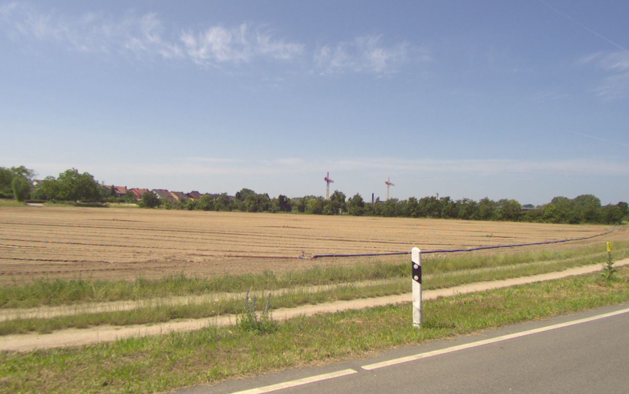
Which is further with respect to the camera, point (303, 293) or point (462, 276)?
point (462, 276)

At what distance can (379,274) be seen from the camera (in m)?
13.8

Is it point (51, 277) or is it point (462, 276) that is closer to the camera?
point (51, 277)

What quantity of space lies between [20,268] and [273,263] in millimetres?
7337

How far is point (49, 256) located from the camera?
14646mm

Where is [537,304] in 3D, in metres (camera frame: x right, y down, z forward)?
(4.06, 1.89, 8.87)

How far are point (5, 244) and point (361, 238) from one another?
20749 mm

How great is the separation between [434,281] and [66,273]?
369 inches

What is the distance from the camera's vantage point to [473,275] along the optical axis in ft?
44.6

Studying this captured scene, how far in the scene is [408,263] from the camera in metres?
15.2

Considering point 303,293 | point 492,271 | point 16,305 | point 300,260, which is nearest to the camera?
point 16,305

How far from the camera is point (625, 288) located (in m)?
11.4

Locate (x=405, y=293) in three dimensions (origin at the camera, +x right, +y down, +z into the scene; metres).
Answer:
(2.12, 2.20, 11.08)

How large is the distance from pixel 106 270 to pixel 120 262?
5.30 ft

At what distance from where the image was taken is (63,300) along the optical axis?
27.6 ft

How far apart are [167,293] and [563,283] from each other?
399 inches

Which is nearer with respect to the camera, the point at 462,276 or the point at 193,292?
the point at 193,292

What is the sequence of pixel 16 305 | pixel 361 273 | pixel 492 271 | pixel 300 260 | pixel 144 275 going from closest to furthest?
pixel 16 305, pixel 144 275, pixel 361 273, pixel 492 271, pixel 300 260

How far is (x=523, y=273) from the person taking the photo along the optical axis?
1536 centimetres

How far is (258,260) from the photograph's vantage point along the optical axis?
15661 mm

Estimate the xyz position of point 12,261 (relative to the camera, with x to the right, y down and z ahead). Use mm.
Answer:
(-8788, 1792, 12611)

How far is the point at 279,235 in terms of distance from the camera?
3106 centimetres

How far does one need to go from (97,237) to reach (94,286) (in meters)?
17.3
